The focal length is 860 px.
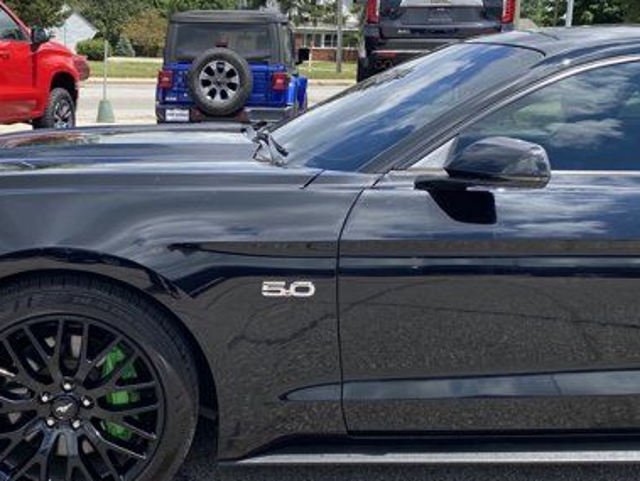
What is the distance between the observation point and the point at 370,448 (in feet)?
8.95

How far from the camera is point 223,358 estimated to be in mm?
2605

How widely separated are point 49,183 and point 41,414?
725mm

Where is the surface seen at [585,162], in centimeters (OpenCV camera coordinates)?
(84, -25, 286)

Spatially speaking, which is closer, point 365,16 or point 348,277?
point 348,277

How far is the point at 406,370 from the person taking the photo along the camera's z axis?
270 cm

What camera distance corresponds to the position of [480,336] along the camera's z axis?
107 inches

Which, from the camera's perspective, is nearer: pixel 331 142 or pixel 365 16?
pixel 331 142

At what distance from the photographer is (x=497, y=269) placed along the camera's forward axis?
267 centimetres

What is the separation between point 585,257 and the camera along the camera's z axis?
271cm

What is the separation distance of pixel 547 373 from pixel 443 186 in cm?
68

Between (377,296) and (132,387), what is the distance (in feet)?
2.62

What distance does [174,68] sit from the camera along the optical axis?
9.84 meters

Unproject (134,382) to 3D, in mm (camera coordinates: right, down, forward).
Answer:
(-575, 440, 2624)

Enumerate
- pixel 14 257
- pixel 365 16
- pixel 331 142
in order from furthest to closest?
pixel 365 16 > pixel 331 142 > pixel 14 257

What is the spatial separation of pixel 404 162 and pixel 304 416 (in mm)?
851

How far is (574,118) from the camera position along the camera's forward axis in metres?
2.90

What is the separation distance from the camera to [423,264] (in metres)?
2.64

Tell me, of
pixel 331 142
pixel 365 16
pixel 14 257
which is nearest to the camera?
pixel 14 257

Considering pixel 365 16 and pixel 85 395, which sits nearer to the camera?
pixel 85 395

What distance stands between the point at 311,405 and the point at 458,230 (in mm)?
698

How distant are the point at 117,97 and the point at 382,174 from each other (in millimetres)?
20851

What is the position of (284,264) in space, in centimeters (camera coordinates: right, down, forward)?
(-11, 7, 259)
